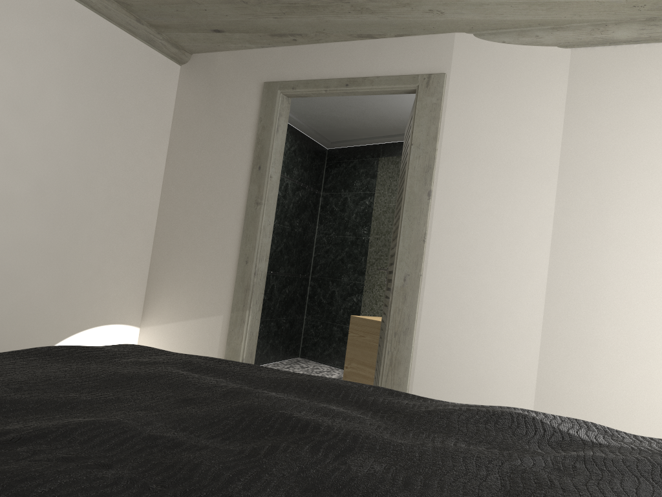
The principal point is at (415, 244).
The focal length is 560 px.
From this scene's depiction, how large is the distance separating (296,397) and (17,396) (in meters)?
0.67

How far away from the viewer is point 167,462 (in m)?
0.94

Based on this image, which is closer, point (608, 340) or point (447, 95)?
point (608, 340)

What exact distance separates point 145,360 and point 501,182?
2336 millimetres

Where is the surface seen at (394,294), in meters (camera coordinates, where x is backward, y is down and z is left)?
(-3.63, 0.32, 0.14)

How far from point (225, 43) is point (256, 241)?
1.56 meters

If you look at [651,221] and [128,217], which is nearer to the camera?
[651,221]

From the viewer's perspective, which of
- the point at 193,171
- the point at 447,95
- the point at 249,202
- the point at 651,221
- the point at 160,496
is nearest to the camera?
the point at 160,496

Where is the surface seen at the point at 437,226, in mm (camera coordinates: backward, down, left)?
(-3580, -111, -141)

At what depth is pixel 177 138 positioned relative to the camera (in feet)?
15.1

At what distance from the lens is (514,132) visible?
11.5 feet

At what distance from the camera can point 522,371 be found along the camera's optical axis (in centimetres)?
336

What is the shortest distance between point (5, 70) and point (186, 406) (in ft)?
9.92

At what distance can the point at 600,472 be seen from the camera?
1.19 m

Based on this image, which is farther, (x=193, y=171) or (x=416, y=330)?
(x=193, y=171)

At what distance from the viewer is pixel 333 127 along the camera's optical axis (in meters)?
6.57

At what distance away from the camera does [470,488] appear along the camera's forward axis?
1.01 m

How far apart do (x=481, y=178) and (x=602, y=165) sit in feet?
2.37

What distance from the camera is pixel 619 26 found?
327 cm

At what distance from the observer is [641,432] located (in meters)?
3.08

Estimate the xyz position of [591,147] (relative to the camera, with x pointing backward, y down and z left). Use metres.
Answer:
(-3.36, -0.57, -1.05)

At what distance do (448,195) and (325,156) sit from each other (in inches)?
171

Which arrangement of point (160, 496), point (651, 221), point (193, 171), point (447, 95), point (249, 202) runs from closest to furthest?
point (160, 496), point (651, 221), point (447, 95), point (249, 202), point (193, 171)
